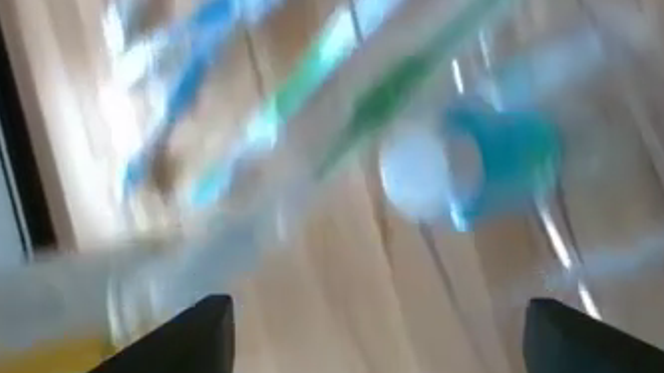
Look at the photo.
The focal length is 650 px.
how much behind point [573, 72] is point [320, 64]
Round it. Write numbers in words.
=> Seven centimetres.
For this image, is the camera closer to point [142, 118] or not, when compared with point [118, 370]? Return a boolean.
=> False
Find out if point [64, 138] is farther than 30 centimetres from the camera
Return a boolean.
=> True
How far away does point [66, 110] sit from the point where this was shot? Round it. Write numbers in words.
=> Forty-five centimetres.
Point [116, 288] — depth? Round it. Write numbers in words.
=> Thirty-five centimetres.
